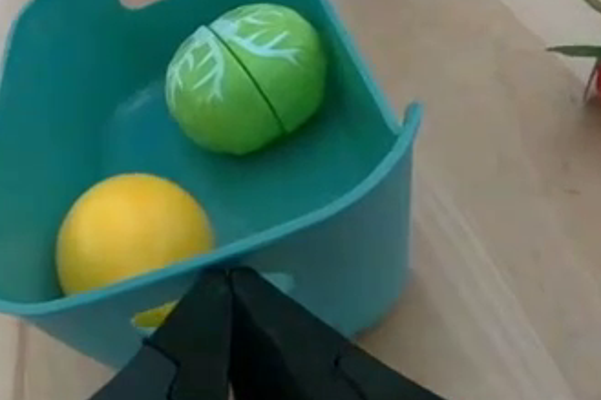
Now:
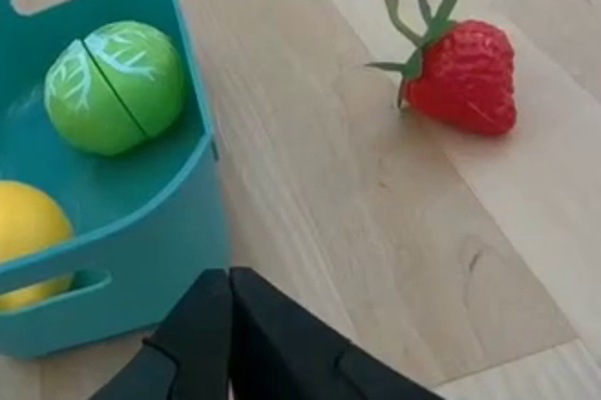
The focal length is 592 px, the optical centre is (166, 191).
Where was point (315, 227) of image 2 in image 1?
[489, 240]
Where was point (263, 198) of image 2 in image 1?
[420, 205]
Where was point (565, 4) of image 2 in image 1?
out of view
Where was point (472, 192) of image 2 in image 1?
out of view
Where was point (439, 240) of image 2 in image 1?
out of view
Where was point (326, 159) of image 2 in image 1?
[494, 161]
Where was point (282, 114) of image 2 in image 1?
[432, 109]
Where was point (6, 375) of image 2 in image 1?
hidden
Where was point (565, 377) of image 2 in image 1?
out of view
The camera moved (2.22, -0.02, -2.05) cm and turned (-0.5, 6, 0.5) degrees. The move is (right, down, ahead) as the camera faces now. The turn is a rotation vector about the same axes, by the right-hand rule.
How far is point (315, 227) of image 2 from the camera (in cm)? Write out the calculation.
In image 1: (489, 240)
Lens distortion: small
Without the rotation = (489, 240) rotated by (0.5, -6, -0.5) degrees = (413, 230)
Shift in x = 413 - 315 = 98 px
Pixels from centre = 413 - 166 = 247 px
Depth = (focal length * move right - pixels from centre * move ahead) / shift = (592 * 2.22 - 247 * (-2.05)) / 98 = (1314.24 - (-506.35)) / 98 = 1820.59 / 98 = 18.6 cm
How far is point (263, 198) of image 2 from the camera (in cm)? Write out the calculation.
In image 1: (420, 205)
Lens distortion: small
Without the rotation = (420, 205) rotated by (0.5, -6, -0.5) degrees = (350, 198)
Shift in x = 350 - 263 = 87 px
Pixels from centre = 350 - 166 = 184 px
Depth = (focal length * move right - pixels from centre * move ahead) / shift = (592 * 2.22 - 184 * (-2.05)) / 87 = (1314.24 - (-377.2)) / 87 = 1691.44 / 87 = 19.4 cm
